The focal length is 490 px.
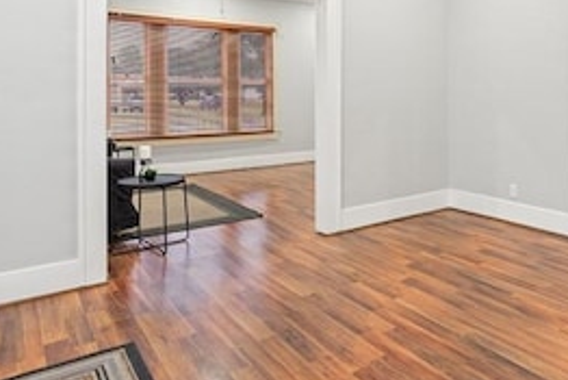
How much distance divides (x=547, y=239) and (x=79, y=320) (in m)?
3.07

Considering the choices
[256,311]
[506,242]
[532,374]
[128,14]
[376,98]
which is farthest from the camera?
[128,14]

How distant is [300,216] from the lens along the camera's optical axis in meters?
5.13

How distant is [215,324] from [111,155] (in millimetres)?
2968

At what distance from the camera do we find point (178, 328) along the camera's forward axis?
9.59 feet

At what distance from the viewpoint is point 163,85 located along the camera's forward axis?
787 cm

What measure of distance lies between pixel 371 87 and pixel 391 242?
1.36 m

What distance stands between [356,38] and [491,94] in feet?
4.42

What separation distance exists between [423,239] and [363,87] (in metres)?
1.40

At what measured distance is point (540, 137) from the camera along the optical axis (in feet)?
12.3

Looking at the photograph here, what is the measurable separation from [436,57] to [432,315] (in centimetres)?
280

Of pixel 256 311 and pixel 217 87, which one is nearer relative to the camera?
pixel 256 311

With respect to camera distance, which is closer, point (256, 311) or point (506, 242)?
point (256, 311)

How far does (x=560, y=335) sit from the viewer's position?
227 cm

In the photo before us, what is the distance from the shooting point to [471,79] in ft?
14.3

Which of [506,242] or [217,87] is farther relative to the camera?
[217,87]

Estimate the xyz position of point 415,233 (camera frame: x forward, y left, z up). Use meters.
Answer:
(4.13, -1.13, -0.37)

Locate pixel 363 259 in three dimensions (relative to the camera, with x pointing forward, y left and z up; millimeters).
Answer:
(3646, -611, -480)

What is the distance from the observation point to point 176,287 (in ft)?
11.5

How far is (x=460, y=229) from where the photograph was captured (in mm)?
4136

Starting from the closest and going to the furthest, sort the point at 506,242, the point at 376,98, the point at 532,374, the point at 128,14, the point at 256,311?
the point at 532,374
the point at 256,311
the point at 506,242
the point at 376,98
the point at 128,14

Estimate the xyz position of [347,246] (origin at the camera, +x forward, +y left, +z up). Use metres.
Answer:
(3.98, -0.55, -0.42)

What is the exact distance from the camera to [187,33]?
7893mm
